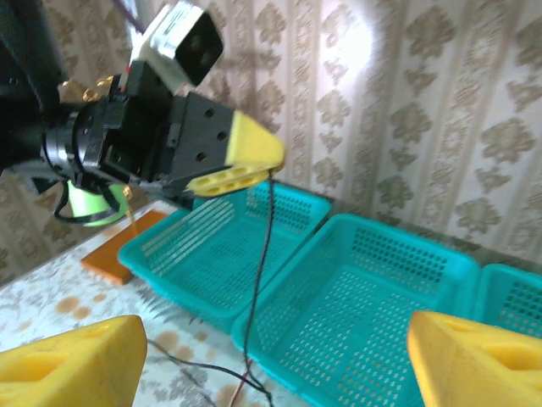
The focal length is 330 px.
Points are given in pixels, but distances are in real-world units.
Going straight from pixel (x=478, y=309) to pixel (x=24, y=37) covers 56.6 cm.
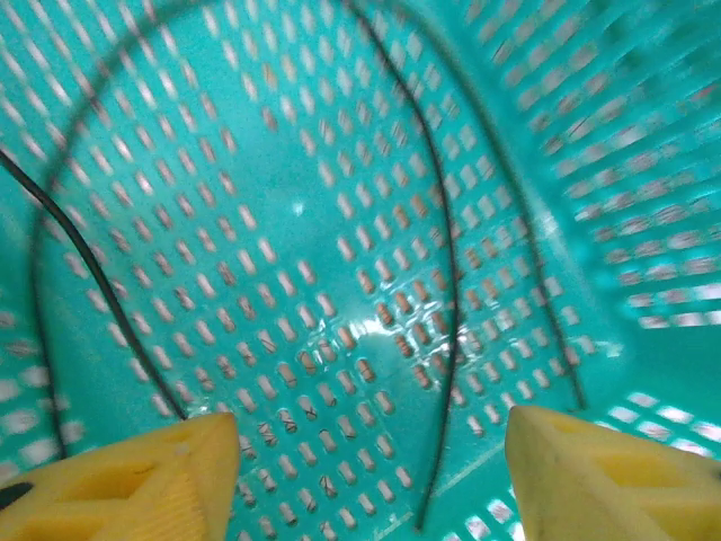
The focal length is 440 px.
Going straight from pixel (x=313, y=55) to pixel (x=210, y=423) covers 15.3 cm.
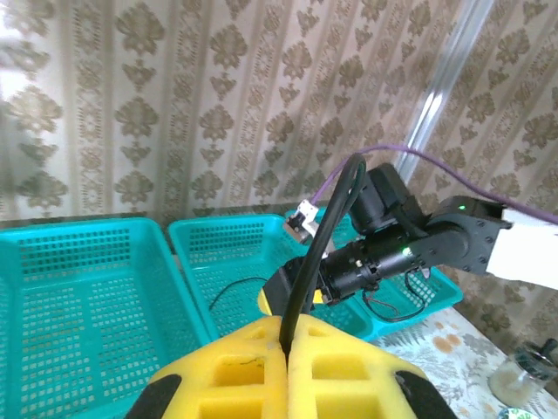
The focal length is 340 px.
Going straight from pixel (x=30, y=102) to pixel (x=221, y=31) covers 30.5 cm.
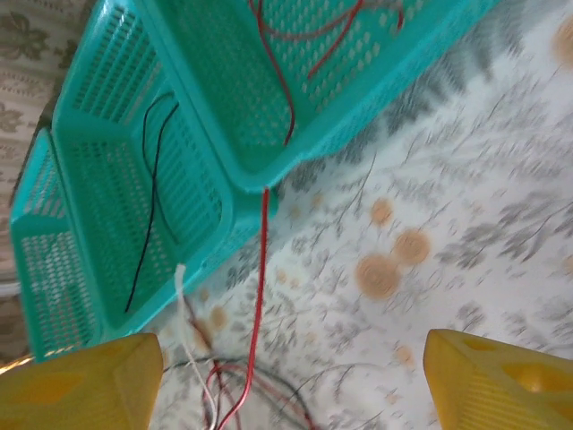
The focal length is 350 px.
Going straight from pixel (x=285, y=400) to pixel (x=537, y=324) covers 24.8 cm.
